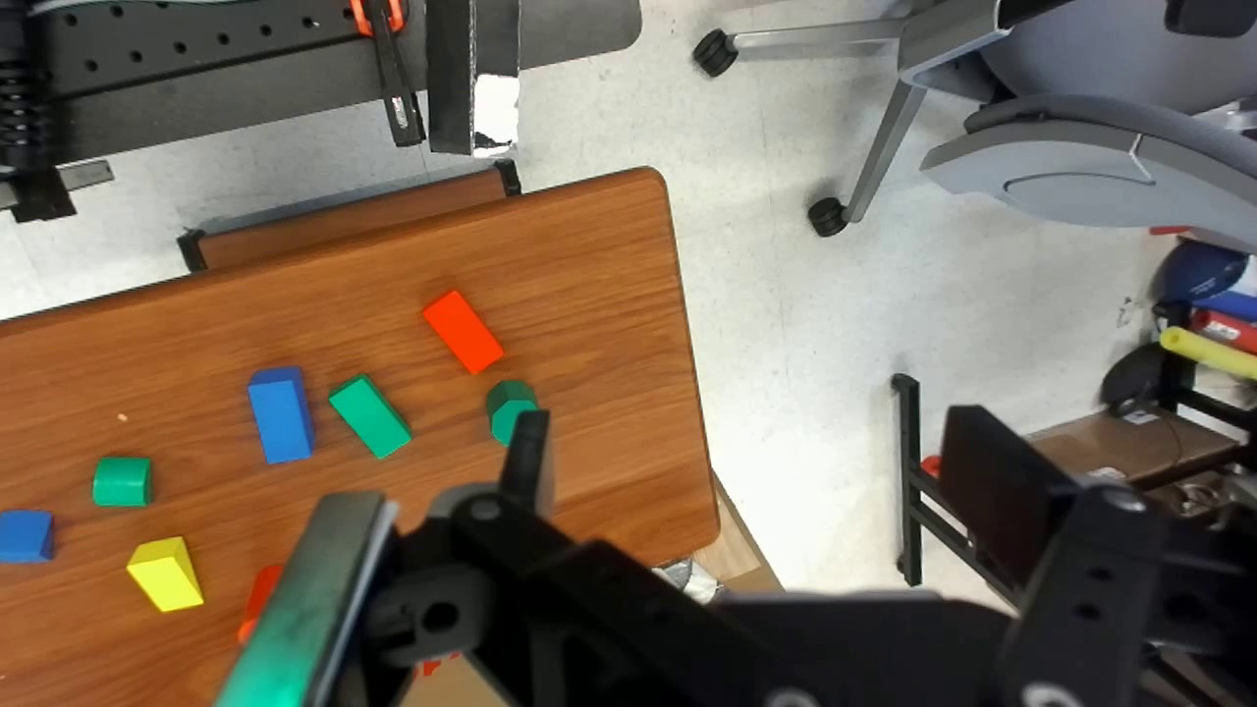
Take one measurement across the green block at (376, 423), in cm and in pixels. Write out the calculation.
Real size ≈ 6.0 cm
Endpoints: (344, 384), (397, 449)
Apparent size = sqrt((397 - 344)^2 + (449 - 384)^2) = 84 px
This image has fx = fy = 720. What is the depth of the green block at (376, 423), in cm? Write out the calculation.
Distance from the camera = focal length * real size / apparent size = 720 * 6.0 / 84 = 51.4 cm
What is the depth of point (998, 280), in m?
1.51
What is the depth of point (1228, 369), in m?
1.64
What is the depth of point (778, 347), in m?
1.42
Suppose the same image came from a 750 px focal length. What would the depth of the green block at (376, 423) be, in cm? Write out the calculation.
Distance from the camera = focal length * real size / apparent size = 750 * 6.0 / 84 = 53.6 cm
